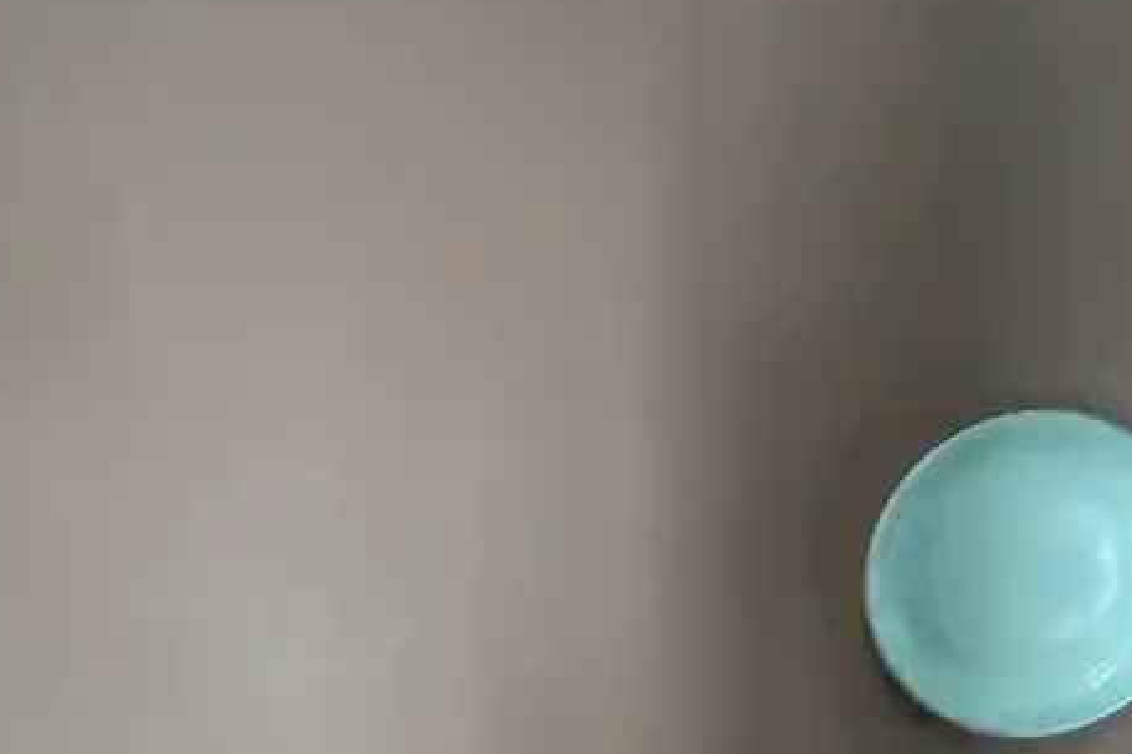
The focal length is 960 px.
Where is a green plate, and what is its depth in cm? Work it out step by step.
Location: (1036, 552)
Opposite edges: (1034, 411), (1034, 735)
Apparent size = 735 − 411 = 324 px
Real size ≈ 20.2 cm
Distance from the camera = focal length × real size / apparent size = 960 × 20.2 / 324 = 59.9 cm
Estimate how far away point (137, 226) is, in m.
0.586
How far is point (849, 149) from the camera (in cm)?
57.1
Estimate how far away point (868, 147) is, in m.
0.570
